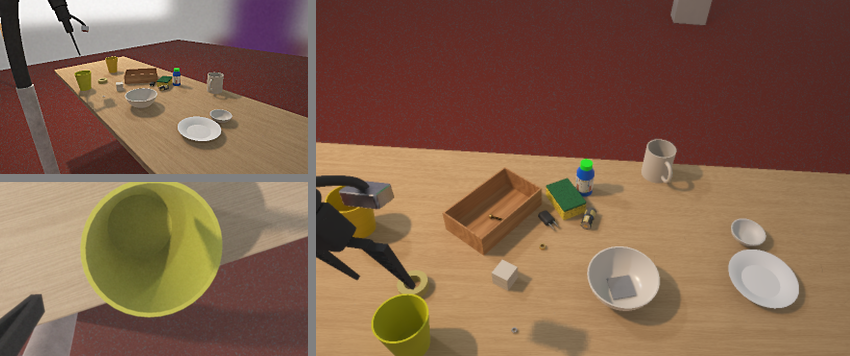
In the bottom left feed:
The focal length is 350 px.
Q1. The cup at <151, 247> — depth?
A1. Around 315 mm.

Q2. What distance separates point <105, 329> from the camera?
A2. Around 1094 mm.

Q3. Need depth of point <73, 344> from the camera.
A3. Around 1094 mm.

Q4. Of the two, point <261, 286> and point <192, 249>, which one is farther back?
A4. Point <261, 286>.

Q5. Is point <232, 264> or is point <246, 201> the farther one from the camera?
A5. Point <232, 264>.

